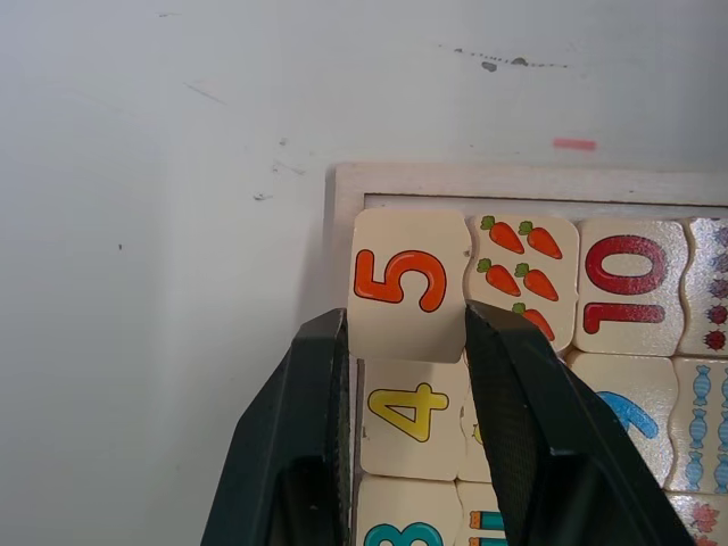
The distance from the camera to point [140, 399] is 0.128 metres.
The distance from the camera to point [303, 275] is 0.124 metres.
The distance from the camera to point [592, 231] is 0.117 metres.
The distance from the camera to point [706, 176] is 0.117 metres.
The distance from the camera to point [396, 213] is 0.104 metres.
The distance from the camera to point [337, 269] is 0.123 metres.
